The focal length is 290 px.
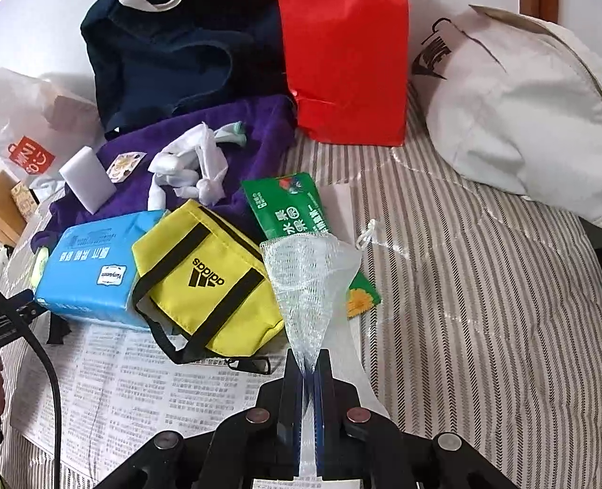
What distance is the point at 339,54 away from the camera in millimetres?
219

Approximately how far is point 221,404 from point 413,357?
0.127 meters

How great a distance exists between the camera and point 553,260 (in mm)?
180

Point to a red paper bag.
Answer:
[343,50]

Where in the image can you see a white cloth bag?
(547, 117)

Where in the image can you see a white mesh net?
[311, 283]

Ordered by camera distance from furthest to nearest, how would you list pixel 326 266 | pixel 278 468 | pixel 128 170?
pixel 128 170 > pixel 326 266 > pixel 278 468

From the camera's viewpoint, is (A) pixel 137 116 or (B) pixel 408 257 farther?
(A) pixel 137 116

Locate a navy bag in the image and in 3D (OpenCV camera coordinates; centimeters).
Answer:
(169, 50), at (-17.4, -26.6, 29.9)

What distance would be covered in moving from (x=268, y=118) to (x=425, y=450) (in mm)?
351

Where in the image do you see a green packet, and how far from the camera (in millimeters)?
[292, 211], 213 millimeters

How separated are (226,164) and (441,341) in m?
0.252

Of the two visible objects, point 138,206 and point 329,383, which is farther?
point 138,206

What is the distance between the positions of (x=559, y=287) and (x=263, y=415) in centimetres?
24.0

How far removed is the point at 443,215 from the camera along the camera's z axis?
22.5 cm

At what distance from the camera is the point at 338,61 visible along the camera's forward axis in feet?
0.738

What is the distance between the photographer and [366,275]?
0.669ft

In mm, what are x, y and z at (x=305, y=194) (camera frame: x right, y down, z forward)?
(4, -38, 221)

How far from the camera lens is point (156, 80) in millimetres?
396

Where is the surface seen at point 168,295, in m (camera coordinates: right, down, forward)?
(-0.085, 0.031, 0.172)

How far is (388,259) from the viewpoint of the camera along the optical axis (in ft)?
0.684

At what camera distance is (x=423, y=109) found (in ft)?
0.944
